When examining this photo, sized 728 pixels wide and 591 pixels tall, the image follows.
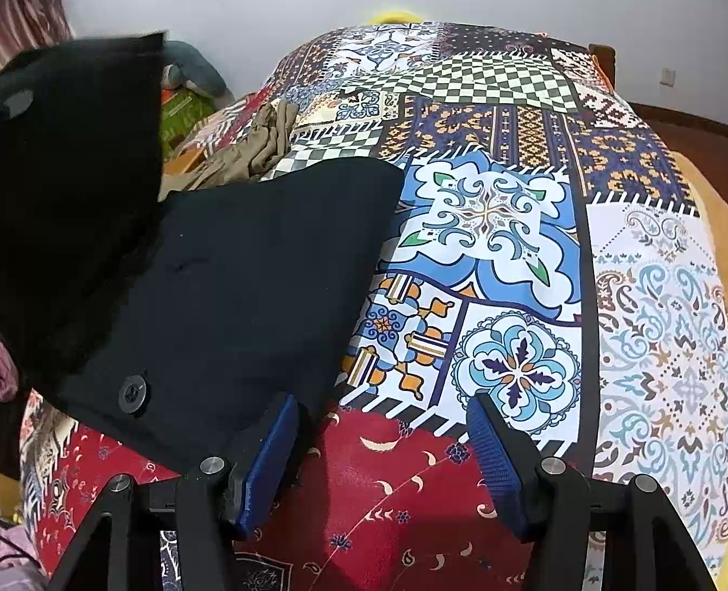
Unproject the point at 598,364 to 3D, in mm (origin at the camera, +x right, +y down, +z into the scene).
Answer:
(106, 30, 124)

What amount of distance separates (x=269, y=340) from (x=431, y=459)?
0.085 metres

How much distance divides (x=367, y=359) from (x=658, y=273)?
0.557 feet

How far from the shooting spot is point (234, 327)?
0.505ft

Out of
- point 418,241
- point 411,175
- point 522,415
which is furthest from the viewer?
point 411,175

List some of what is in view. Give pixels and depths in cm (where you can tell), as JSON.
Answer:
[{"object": "black pants", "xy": [238, 284], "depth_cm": 17.2}, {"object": "patchwork bedspread", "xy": [499, 230], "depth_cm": 18.4}, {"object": "button", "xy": [133, 393]}]

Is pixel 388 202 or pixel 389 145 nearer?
pixel 388 202

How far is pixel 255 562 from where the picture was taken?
0.255ft

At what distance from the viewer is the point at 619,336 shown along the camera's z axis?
127mm

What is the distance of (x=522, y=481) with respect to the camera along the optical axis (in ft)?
0.211

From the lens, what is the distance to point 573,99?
26.6 cm

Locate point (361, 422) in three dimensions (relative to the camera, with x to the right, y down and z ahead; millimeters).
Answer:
(-1, 48, 123)

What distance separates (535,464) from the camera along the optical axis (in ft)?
0.229

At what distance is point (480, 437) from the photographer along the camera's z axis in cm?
9.4

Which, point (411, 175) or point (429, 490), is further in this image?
point (411, 175)

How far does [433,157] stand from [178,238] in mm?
202

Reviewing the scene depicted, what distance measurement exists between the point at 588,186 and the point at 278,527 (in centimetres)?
26.1

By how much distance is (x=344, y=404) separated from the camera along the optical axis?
0.425ft
